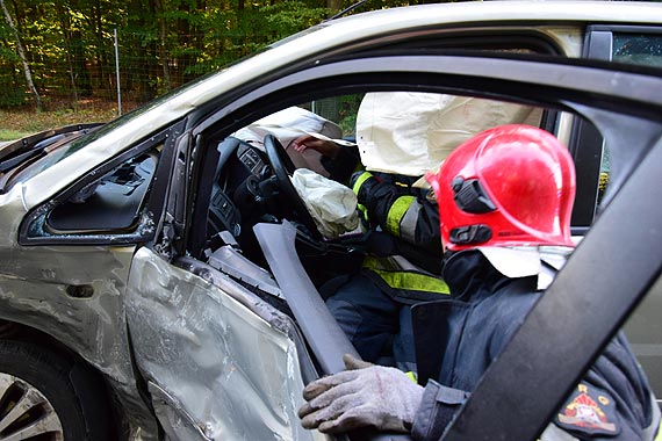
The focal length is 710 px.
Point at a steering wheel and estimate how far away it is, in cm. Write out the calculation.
Location: (287, 185)
Edges: (267, 135), (315, 238)
Span in the image = sqrt((315 - 267)^2 + (238 - 135)^2) = 114 px
Physical span: about 36.4 cm
Depth = focal length * physical span / span in the image = 710 * 36.4 / 114 = 226.7 cm
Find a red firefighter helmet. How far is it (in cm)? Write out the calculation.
Location: (505, 189)
Edges: (438, 203), (574, 175)
Span in the image = sqrt((574 - 438)^2 + (203 - 175)^2) = 139 px
Physical span: about 26.4 cm
Depth = focal length * physical span / span in the image = 710 * 26.4 / 139 = 134.8 cm
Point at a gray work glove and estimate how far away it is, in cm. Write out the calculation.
Location: (361, 399)
Edges: (299, 410), (422, 395)
Span in the image = sqrt((422 - 299)^2 + (410 - 395)^2) = 124 px
Physical span: about 23.0 cm
Depth = focal length * physical span / span in the image = 710 * 23.0 / 124 = 131.7 cm
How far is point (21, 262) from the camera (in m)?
1.805
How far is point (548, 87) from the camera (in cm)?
113.6
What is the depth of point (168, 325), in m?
1.733
